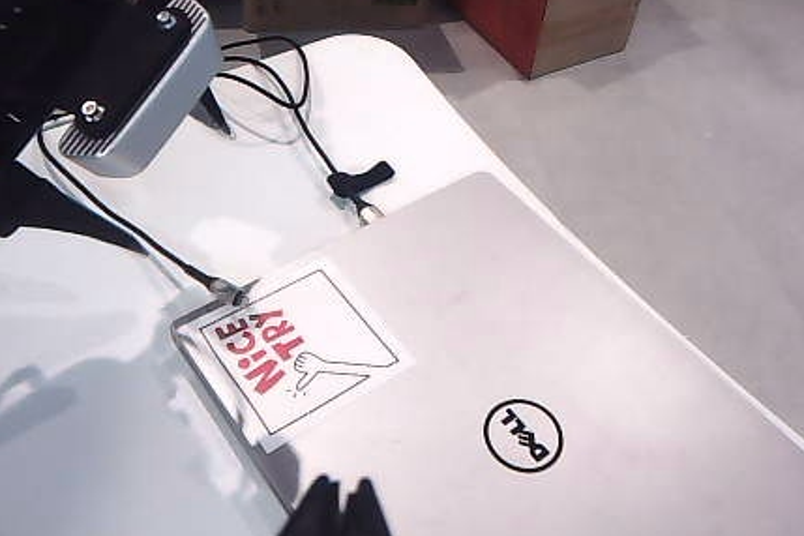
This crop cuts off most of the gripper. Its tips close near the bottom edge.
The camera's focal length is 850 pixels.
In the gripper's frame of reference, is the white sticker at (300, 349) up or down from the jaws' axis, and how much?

down: 23 cm

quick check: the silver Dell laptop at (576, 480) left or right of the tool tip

right

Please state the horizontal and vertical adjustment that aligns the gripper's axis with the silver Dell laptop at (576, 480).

right: 8 cm / down: 26 cm

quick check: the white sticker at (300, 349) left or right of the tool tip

left

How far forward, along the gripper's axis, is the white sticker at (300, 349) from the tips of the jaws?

28 cm

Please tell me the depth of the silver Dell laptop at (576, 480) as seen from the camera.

42 cm

